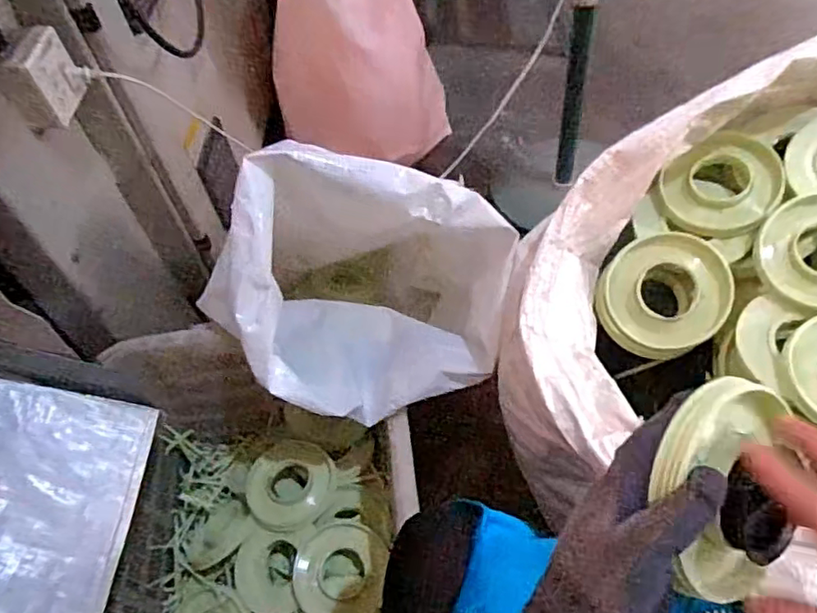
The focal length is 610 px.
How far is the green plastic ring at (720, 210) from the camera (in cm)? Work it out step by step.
Edges: (657, 185), (784, 185)
Real size ≈ 14.8 cm
Size in the image = 784 − 657 = 127 px
Depth = focal length × real size ÷ size in the image = 610 × 14.8 ÷ 127 = 71.1 cm
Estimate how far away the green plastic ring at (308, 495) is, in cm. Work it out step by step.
Edges: (288, 439), (288, 529)
Real size ≈ 13.4 cm
Size in the image = 529 − 439 = 90 px
Depth = focal length × real size ÷ size in the image = 610 × 13.4 ÷ 90 = 90.8 cm
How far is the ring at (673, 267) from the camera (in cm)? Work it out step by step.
Edges: (593, 298), (734, 298)
Real size ≈ 16.1 cm
Size in the image = 734 − 593 = 141 px
Depth = focal length × real size ÷ size in the image = 610 × 16.1 ÷ 141 = 69.7 cm
